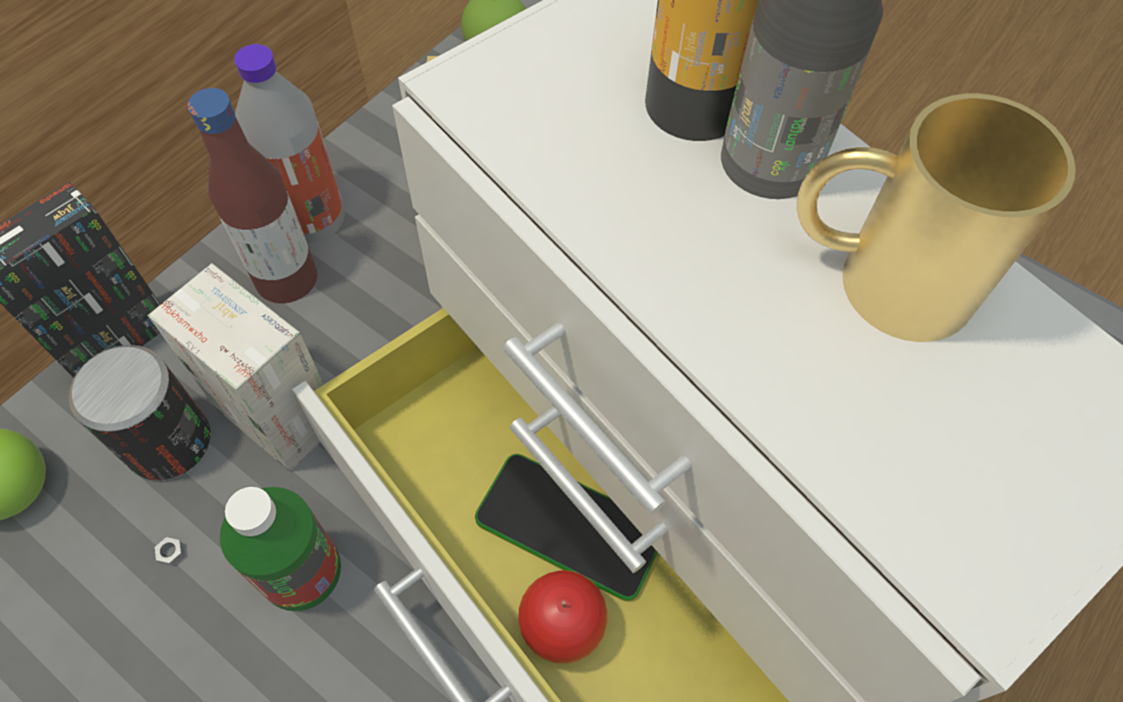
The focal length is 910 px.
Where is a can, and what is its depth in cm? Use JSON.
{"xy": [140, 412], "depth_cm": 68.2}
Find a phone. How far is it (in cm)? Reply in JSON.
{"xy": [560, 526], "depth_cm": 73.9}
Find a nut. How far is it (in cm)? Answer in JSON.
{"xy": [165, 547], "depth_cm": 73.9}
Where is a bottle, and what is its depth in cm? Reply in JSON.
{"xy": [289, 141], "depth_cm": 77.6}
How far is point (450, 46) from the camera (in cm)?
103.4
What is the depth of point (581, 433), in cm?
49.5
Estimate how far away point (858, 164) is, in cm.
41.0
